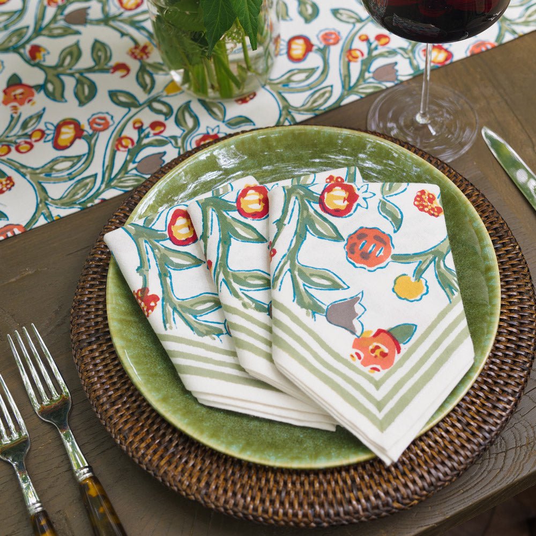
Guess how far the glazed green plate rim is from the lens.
~51.8 cm
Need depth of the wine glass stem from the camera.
~69.3 cm
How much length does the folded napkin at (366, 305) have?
~17.1 cm
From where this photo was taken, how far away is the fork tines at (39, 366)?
~61.6 cm
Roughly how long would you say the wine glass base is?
~9.1 cm
